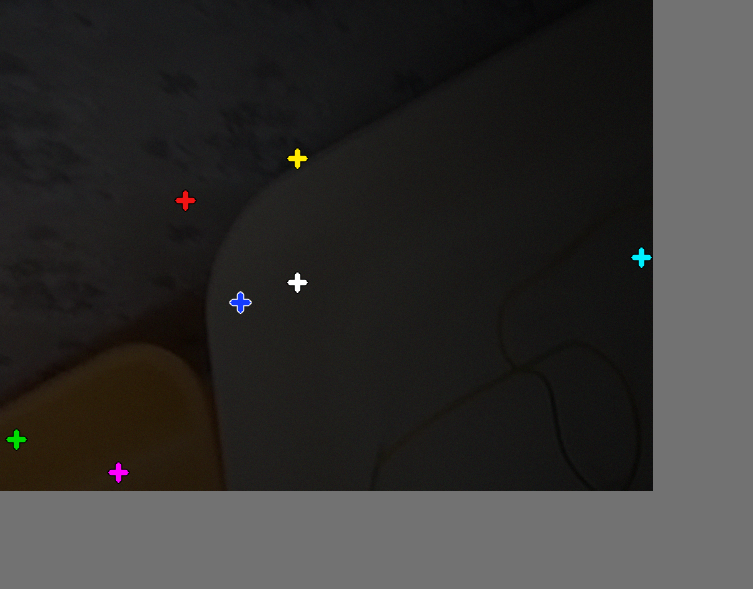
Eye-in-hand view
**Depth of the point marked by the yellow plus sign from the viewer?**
Roughly 400 millimeters

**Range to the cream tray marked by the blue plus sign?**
Roughly 397 millimeters

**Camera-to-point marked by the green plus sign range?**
Roughly 465 millimeters

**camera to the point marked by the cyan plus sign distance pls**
Roughly 373 millimeters

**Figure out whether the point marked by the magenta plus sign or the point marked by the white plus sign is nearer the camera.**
The point marked by the white plus sign

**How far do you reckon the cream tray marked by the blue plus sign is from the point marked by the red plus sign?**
Roughly 47 millimeters

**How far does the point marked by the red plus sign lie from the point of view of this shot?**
Roughly 404 millimeters

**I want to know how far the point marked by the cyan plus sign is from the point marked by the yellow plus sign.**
Roughly 144 millimeters

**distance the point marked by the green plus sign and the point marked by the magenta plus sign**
Roughly 51 millimeters

